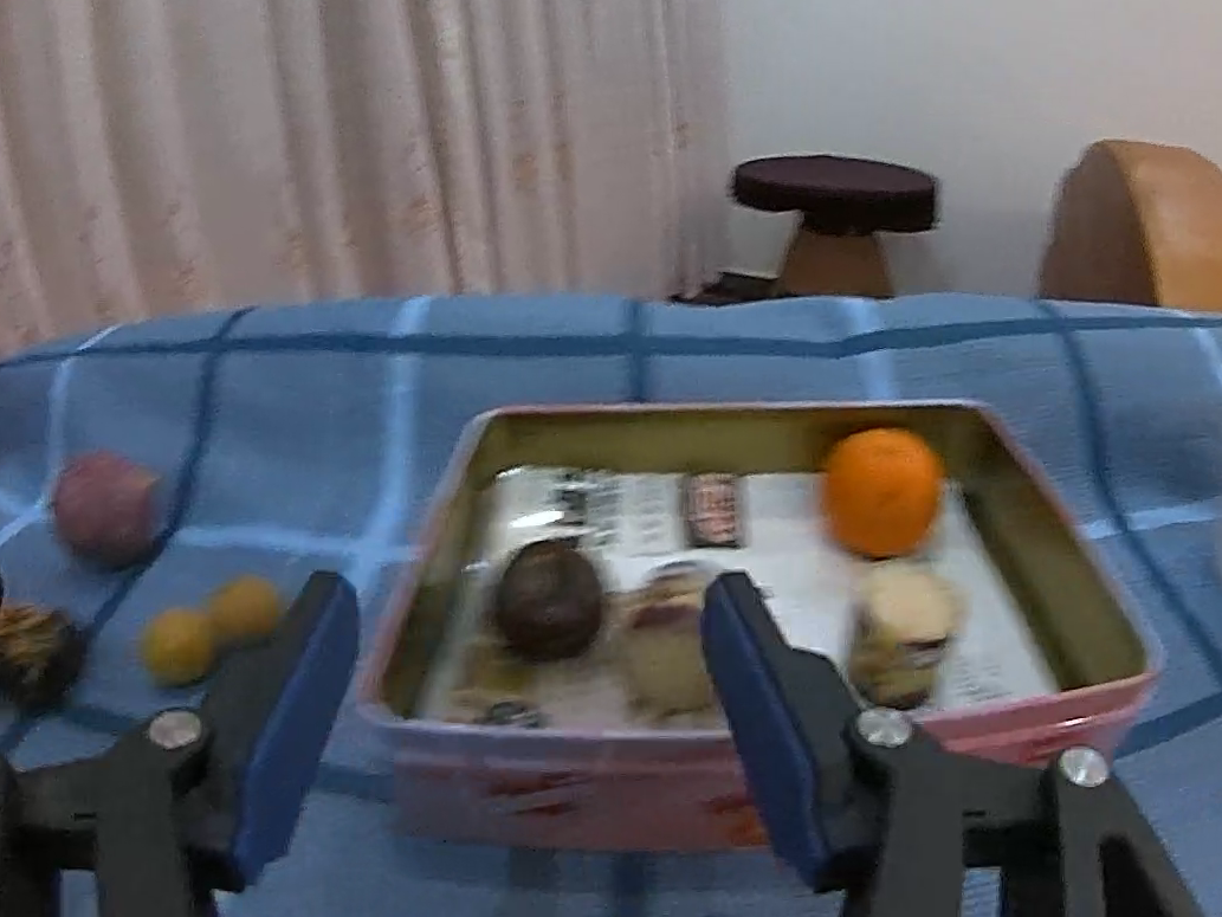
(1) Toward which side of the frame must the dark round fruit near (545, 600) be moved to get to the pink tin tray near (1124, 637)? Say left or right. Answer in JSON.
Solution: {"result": "right"}
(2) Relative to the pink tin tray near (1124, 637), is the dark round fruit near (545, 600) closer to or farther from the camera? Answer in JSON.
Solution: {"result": "farther"}
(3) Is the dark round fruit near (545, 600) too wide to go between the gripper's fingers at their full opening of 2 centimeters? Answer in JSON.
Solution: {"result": true}
